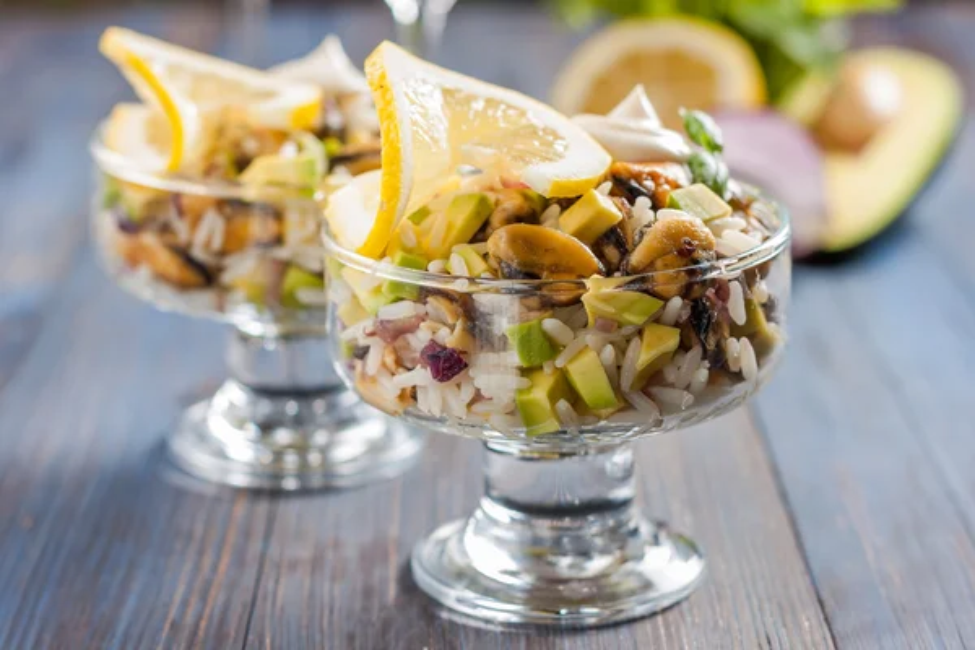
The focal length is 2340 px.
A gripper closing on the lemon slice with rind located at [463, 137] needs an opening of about 4.8 cm.
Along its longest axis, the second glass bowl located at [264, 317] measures 10.6 cm.
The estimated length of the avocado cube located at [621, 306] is 1.6 cm.
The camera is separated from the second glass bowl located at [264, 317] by 58.0 cm.
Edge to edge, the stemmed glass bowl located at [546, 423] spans 9.0 cm.
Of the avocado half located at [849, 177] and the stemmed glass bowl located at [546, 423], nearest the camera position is the stemmed glass bowl.
